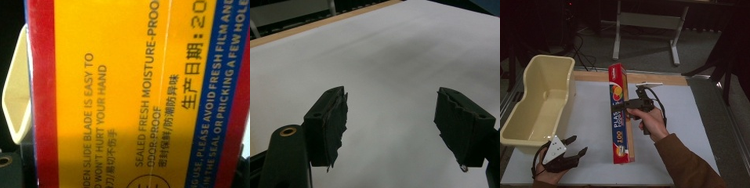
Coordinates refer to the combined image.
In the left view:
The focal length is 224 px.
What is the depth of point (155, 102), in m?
0.064
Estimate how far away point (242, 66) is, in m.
0.061
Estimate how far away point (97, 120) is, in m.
0.066
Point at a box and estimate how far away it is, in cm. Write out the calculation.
Location: (137, 101)
Endpoints: (34, 112), (248, 112)
Size in the image = 248 - 34 = 214 px
Real size: about 6.3 cm
Distance from the camera = focal length * real size / size in the image = 224 * 6.3 / 214 = 6.6 cm
